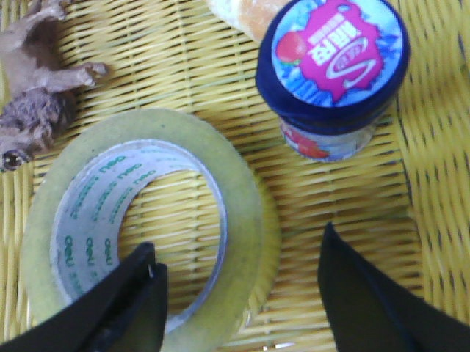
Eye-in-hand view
(1) In a left-right flipped copy of this image, is the gripper to the left or right of the tape at column 147, row 228?
[A] left
[B] right
Solution: A
(2) If the dark-blue-capped jar at column 334, row 66 and the brown toy animal at column 37, row 96 were towed in a line straight toward the camera, would the brown toy animal at column 37, row 96 be in front?
[A] no
[B] yes
Solution: A
(3) Discarding the one that sits higher in the picture, which of the brown toy animal at column 37, row 96 or the tape at column 147, row 228 is kept?
[A] the tape
[B] the brown toy animal
Solution: A
(4) Which of the tape at column 147, row 228 or the brown toy animal at column 37, row 96 would a wiper moving downward from the image's top border reach sooner?
[A] the tape
[B] the brown toy animal
Solution: B
(5) Leaving out the nearer of the dark-blue-capped jar at column 334, row 66 and the tape at column 147, row 228 to the camera, is the dark-blue-capped jar at column 334, row 66 the one left?
[A] yes
[B] no
Solution: B
(6) Which way could the dark-blue-capped jar at column 334, row 66 slide in the image and risk hitting the tape at column 147, row 228, right or left?
[A] left
[B] right
Solution: A
